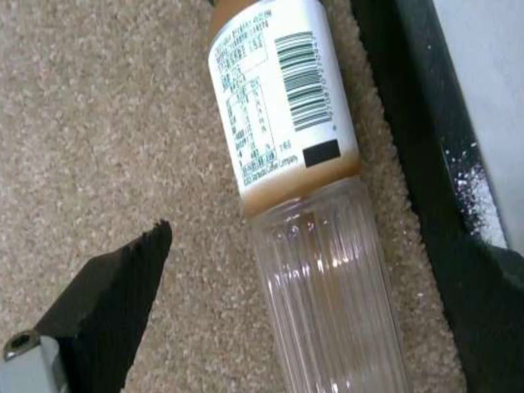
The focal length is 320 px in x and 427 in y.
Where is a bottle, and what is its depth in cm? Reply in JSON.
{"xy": [281, 99], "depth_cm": 11.4}
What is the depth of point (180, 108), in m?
0.17
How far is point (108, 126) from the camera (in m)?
0.17
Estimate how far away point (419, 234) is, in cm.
16.1
